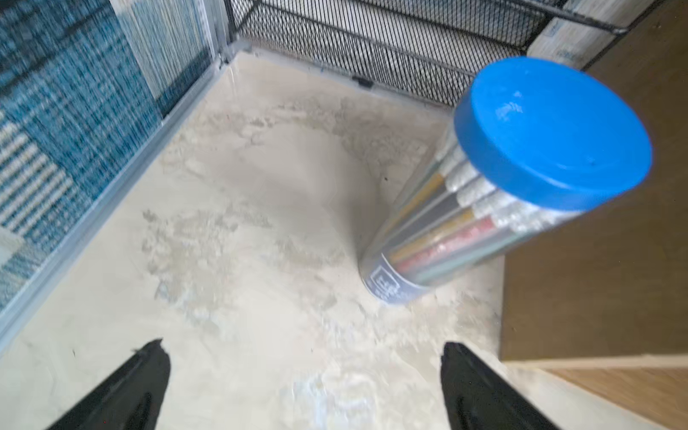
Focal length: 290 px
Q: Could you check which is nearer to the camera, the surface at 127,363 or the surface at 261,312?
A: Going with the surface at 127,363.
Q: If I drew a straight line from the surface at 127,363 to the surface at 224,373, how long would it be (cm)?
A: About 18.9 cm, straight-line.
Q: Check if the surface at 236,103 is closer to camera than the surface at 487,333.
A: no
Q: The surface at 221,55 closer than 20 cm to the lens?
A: no
